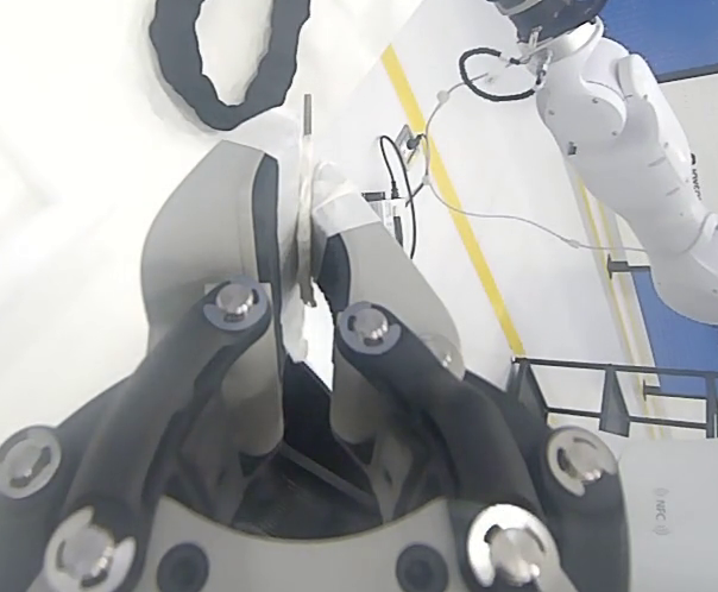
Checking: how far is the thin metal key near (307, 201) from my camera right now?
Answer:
12.1 centimetres.
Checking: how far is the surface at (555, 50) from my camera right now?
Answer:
51.6 centimetres.
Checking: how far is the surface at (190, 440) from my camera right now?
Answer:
8.0 centimetres.
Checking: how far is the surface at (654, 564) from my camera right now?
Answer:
50.0 centimetres.
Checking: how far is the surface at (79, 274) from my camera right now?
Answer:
32.3 centimetres.
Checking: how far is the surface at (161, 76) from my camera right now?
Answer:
35.9 centimetres.
